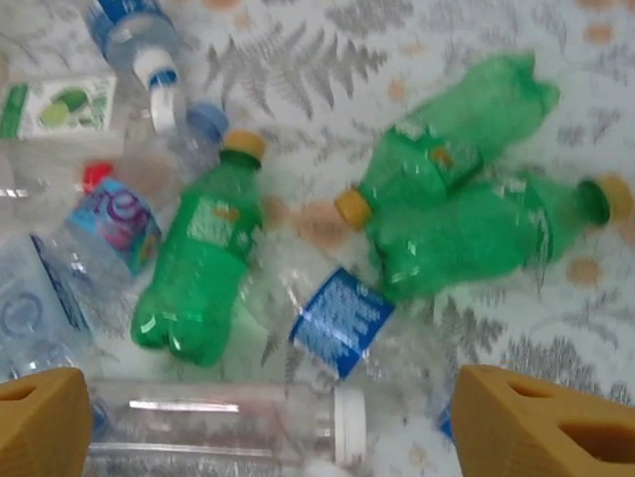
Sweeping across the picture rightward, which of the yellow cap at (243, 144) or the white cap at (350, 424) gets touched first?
the yellow cap
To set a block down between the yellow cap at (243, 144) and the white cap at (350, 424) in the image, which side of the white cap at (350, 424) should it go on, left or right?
left
